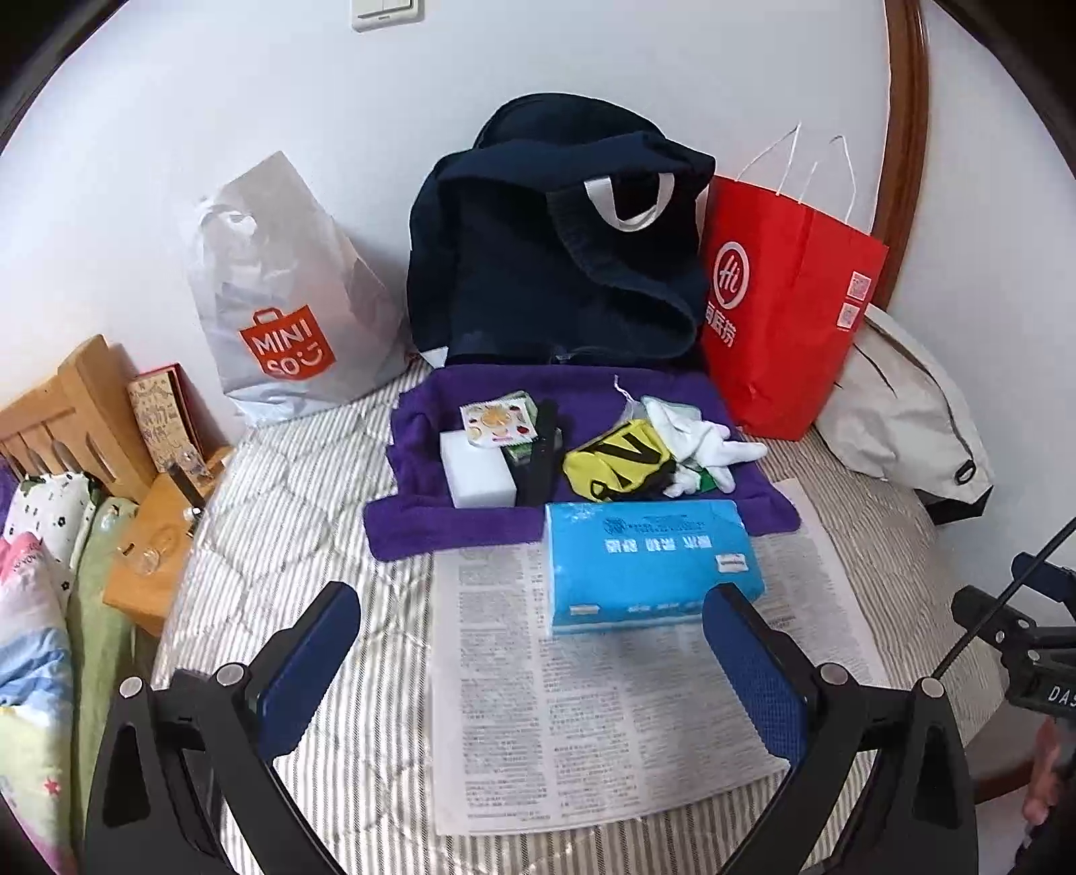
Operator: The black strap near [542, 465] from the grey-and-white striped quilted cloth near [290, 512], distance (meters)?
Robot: 0.256 m
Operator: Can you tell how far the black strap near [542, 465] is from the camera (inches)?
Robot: 14.8 in
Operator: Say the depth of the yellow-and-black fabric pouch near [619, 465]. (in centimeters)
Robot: 37.9 cm
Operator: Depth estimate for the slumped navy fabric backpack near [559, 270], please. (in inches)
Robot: 18.6 in
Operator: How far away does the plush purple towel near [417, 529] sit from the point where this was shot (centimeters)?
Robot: 32.3 cm
